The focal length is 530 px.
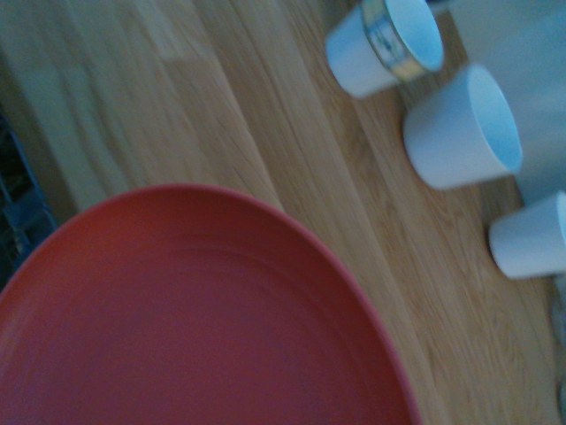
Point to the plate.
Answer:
(195,319)

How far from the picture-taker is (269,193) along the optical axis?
36.8 cm
